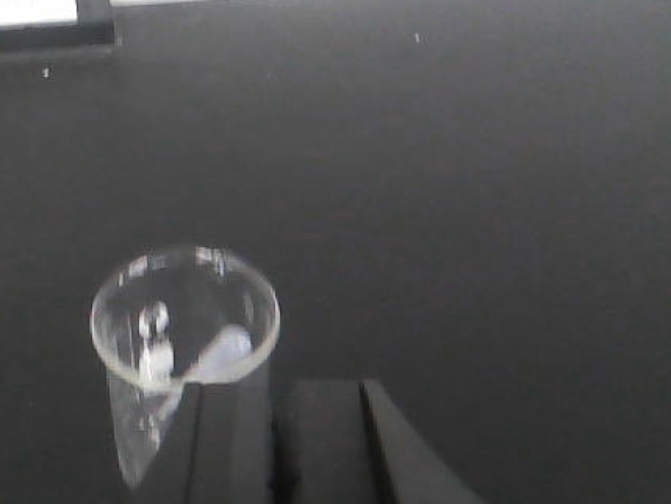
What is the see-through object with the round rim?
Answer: It is a clear cup.
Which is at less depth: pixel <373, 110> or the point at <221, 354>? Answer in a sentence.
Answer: The point at <221, 354> is in front.
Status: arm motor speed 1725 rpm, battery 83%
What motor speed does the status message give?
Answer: The arm motor speed is 1725 rpm.
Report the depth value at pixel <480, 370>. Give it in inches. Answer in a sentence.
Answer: The camera is 17.0in from pixel <480, 370>.
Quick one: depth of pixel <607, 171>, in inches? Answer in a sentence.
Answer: That's 23.4in.
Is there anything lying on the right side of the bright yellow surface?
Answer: The surface is not yellow but dark grey or black, and its right side is mostly bare.
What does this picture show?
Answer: A clear cup stands on a plain dark surface, with dark gripper fingers reaching in from the bottom edge.
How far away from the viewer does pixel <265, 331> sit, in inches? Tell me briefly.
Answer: 12.8in, roughly.
